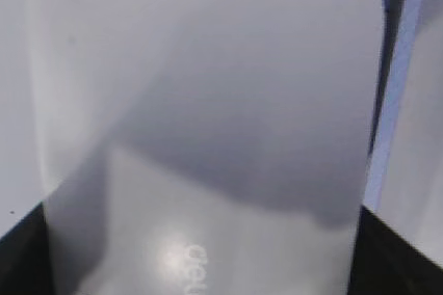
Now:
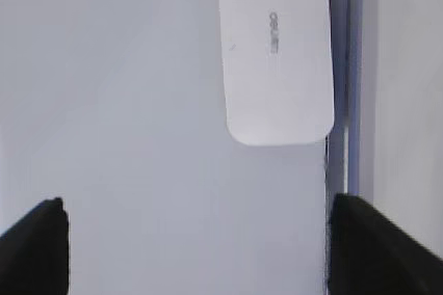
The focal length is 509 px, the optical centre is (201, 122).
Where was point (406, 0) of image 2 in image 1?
out of view
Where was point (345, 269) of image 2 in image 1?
on the gripper
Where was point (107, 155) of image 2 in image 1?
out of view
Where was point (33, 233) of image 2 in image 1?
on the gripper
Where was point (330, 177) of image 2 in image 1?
out of view
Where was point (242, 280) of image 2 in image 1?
out of view
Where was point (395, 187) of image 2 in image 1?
out of view
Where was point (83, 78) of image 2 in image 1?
out of view
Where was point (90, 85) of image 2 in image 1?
out of view
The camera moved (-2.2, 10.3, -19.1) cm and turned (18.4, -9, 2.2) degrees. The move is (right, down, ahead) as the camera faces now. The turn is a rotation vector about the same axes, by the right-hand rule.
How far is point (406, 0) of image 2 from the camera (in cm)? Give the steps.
Match in image 1: out of view, so can't triangulate
Depth ≈ 31.3 cm
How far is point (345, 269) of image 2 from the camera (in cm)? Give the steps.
Match in image 1: it moves with the camera, so can't triangulate
Depth ≈ 10.8 cm
